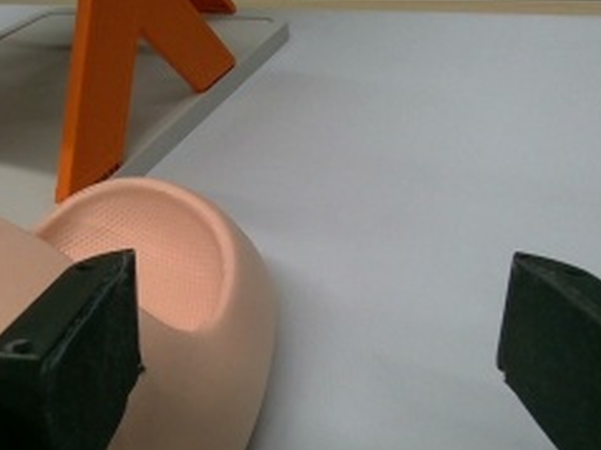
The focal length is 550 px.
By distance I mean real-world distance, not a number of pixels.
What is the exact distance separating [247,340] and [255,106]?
19.0 cm

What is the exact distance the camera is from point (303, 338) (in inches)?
7.02

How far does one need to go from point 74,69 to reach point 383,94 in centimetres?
16.0

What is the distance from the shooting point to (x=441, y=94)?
294mm

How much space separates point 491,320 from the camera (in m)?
0.177

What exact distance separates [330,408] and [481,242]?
0.289 feet

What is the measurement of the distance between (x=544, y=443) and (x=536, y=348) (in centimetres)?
7.1

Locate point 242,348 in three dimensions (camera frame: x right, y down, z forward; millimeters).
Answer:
(-15, 32, 140)

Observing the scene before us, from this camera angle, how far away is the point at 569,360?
81 mm

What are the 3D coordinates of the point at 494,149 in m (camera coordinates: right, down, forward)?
(0.086, -0.033, 0.250)

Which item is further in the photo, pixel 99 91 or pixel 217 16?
pixel 217 16

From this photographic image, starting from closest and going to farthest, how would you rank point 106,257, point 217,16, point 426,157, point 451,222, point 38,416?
point 38,416 → point 106,257 → point 451,222 → point 426,157 → point 217,16

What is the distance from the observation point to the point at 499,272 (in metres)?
0.192

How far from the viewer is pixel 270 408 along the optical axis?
159mm

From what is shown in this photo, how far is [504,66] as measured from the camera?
1.020 feet

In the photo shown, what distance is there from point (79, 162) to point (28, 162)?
2.42 inches

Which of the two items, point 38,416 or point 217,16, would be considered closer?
point 38,416

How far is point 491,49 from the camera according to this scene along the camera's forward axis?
0.330m

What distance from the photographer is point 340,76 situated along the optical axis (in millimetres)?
324

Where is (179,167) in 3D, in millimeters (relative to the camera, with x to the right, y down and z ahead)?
(-59, -28, 266)

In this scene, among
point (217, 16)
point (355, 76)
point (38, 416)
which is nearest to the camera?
point (38, 416)

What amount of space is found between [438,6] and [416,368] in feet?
1.201

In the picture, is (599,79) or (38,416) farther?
(599,79)
